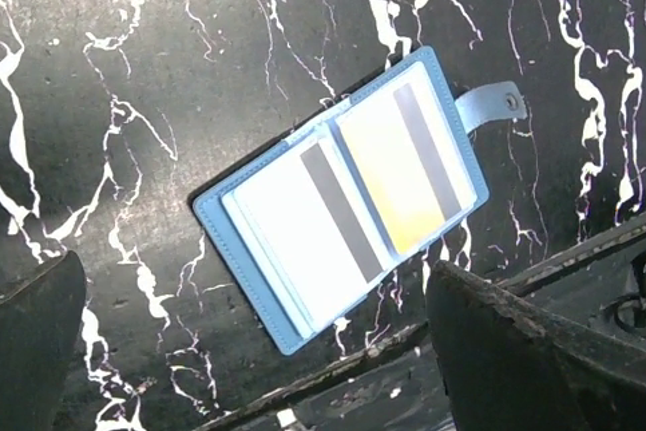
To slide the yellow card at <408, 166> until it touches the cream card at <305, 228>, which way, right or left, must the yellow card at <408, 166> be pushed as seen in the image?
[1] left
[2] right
1
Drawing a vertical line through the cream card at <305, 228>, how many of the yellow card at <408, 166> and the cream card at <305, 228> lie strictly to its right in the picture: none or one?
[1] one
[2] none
1
